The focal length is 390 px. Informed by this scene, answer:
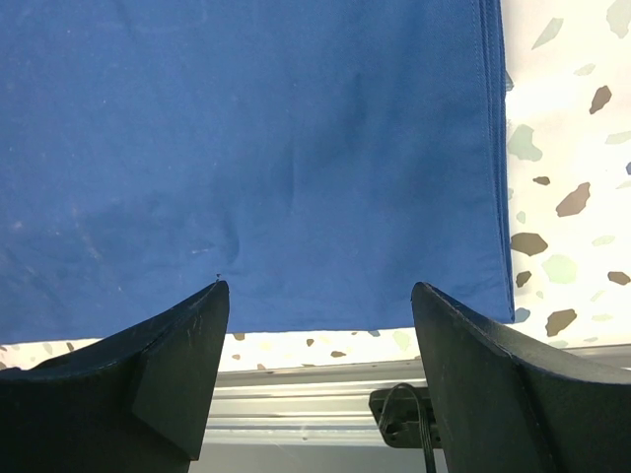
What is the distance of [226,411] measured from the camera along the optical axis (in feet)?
1.332

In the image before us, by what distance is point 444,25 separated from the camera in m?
0.173

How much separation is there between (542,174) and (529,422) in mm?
179

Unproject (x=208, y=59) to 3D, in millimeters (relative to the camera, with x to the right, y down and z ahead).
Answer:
(-62, -99, 207)

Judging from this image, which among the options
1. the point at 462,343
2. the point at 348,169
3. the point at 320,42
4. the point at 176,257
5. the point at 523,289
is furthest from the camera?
the point at 176,257

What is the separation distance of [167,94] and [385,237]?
0.505 ft

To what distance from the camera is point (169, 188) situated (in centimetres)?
25.5

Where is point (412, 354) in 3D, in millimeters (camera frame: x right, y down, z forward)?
(70, 88, 304)

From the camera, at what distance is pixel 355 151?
21.6 cm

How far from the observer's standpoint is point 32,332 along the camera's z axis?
0.400m

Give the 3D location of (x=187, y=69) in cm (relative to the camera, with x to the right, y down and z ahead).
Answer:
(-7.5, -9.6, 21.2)

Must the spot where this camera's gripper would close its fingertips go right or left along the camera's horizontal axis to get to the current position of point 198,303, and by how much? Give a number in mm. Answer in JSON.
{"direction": "left", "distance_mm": 36}

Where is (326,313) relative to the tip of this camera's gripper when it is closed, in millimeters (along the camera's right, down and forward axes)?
(4, 34, 135)

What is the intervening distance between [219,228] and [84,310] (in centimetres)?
19.0

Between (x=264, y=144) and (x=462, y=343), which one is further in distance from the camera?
(x=264, y=144)

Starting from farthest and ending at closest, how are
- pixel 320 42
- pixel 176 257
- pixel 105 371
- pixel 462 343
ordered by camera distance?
pixel 176 257 > pixel 320 42 > pixel 462 343 > pixel 105 371

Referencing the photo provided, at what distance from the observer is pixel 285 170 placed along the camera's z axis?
9.14 inches

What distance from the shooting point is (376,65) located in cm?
19.0

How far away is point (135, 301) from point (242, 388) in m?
0.132

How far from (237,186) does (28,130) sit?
0.493ft

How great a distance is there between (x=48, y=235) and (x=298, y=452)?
32.1 centimetres

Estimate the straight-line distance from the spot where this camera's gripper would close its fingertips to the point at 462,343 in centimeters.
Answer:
6.6

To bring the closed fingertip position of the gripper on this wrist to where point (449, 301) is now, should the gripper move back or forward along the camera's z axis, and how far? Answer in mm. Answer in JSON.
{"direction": "back", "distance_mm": 32}

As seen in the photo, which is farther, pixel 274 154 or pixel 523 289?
pixel 523 289

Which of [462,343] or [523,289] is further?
[523,289]

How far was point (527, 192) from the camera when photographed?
21.4 centimetres

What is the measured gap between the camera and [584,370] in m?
0.065
